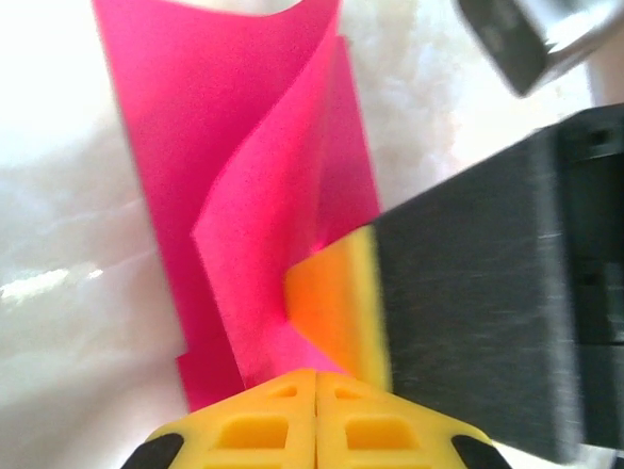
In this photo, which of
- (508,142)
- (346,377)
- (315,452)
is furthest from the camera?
(508,142)

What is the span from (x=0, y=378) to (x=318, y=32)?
0.449 feet

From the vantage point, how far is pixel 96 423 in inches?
3.74

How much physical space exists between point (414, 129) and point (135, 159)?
13.1 cm

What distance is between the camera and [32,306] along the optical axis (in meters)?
0.089

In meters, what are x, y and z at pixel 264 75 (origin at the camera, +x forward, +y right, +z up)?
(0.133, -0.015, 0.051)

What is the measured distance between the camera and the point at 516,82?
128 mm

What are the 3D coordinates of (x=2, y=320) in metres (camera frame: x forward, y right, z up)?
(0.085, -0.063, -0.018)

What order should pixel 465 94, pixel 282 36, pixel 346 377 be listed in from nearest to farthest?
pixel 346 377, pixel 282 36, pixel 465 94

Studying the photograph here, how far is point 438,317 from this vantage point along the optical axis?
0.075 meters

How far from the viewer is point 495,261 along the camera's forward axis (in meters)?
0.069

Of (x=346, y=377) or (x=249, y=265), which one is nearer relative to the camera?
(x=346, y=377)

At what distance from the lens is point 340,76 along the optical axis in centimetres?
16.1

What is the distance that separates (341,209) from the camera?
0.511ft

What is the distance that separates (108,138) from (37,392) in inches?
2.33

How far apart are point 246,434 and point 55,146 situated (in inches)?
2.94

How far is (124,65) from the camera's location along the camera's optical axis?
0.346 feet

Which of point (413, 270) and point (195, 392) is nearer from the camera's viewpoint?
point (413, 270)

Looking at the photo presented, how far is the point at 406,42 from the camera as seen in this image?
19.5 centimetres

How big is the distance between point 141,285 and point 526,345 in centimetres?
8.6

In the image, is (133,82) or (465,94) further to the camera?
(465,94)

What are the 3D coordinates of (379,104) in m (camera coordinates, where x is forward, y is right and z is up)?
(0.177, 0.029, 0.055)

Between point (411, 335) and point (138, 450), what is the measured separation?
4.9 centimetres
